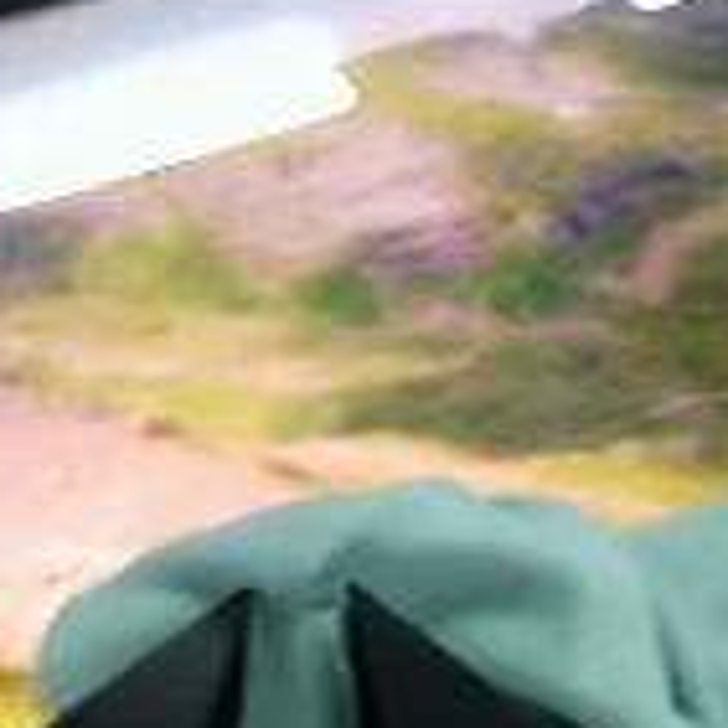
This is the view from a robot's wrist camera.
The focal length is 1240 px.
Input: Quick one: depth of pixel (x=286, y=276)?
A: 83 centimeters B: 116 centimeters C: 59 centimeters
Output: A
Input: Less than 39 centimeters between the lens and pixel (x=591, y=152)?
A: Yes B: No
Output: B
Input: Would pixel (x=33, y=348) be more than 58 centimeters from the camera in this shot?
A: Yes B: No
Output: A
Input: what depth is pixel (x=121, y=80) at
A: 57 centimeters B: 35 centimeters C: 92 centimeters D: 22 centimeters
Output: C
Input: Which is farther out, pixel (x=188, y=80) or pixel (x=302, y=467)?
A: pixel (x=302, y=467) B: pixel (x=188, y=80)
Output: B
